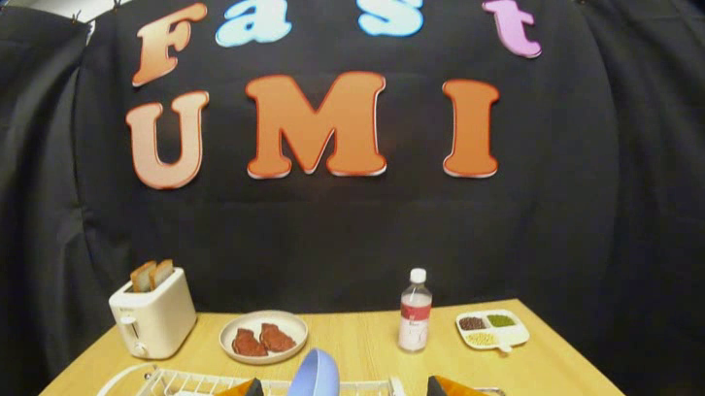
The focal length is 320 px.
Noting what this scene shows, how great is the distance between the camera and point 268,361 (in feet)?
1.574

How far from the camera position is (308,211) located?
31.10 inches

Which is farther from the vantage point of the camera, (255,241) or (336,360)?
(255,241)

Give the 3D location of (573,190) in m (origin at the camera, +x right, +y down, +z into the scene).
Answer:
(0.633, -0.057, 0.760)

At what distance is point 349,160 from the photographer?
2.559ft

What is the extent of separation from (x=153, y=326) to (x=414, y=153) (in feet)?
2.365

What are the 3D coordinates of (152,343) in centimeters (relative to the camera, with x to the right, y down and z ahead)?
(-37.3, 28.9, 44.3)

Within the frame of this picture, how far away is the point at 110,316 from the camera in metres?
0.710

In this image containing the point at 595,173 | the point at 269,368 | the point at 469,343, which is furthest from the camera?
the point at 595,173

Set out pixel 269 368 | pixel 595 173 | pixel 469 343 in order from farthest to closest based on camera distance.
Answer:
pixel 595 173
pixel 469 343
pixel 269 368

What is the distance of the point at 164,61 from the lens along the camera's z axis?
74.0 cm

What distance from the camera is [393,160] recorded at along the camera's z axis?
2.563 ft

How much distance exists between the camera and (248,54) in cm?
74.9

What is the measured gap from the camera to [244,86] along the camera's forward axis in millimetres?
758

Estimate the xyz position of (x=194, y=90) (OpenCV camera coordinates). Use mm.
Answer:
(-419, -358, 754)

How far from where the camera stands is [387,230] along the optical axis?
2.610ft

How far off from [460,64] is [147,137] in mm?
885

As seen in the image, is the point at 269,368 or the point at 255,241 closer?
the point at 269,368

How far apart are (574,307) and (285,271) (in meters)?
0.890

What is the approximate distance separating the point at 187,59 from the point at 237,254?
665 mm

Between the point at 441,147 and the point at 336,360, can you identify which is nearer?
the point at 336,360

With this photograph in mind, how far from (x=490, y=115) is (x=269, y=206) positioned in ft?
2.108

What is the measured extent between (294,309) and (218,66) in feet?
2.628
